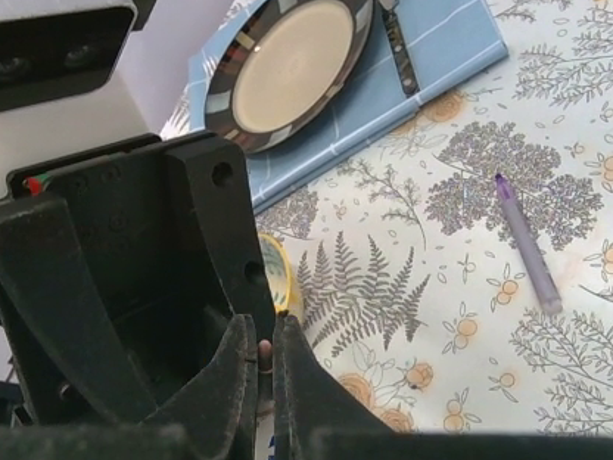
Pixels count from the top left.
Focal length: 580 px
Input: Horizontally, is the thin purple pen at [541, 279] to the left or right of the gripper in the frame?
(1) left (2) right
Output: 2
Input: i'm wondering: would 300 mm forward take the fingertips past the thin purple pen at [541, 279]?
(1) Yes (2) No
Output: 1
